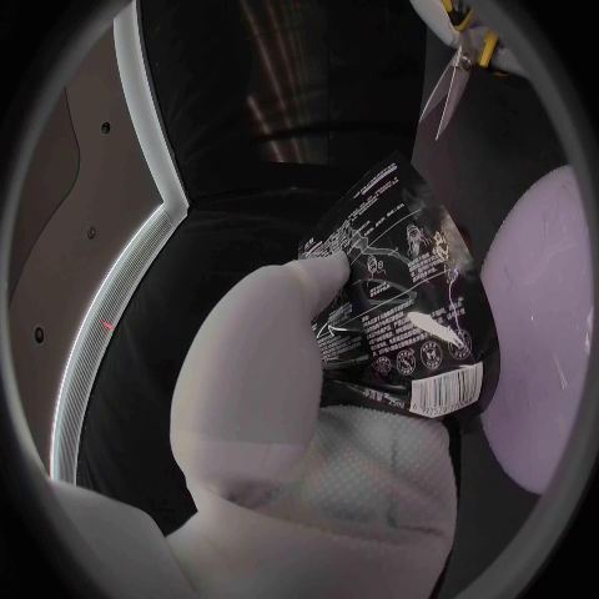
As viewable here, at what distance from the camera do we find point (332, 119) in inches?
30.09

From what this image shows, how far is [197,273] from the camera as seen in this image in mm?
890

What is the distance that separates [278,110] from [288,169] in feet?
1.089

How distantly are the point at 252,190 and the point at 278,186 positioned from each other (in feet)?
0.700

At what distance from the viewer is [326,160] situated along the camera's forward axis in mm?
962

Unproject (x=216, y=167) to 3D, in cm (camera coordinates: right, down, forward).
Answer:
(-64.1, -80.0, 105.6)

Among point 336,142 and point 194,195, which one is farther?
point 194,195

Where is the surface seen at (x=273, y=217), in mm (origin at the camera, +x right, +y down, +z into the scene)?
(-183, -442, 1092)

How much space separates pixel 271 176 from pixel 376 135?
2.423 ft

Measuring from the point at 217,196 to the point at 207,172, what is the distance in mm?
185

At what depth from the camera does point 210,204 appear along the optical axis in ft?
4.092

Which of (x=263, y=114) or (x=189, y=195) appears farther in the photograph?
(x=189, y=195)

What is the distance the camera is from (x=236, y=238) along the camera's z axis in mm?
1014

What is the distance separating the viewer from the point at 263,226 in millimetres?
1050

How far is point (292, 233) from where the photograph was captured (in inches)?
39.02

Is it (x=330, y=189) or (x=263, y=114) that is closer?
(x=263, y=114)

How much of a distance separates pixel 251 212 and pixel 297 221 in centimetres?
36.7

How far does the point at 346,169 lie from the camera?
972mm

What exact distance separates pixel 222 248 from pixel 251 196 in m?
0.465

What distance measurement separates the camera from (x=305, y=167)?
1028 millimetres

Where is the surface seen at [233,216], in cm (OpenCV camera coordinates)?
(-49.7, -49.2, 115.0)
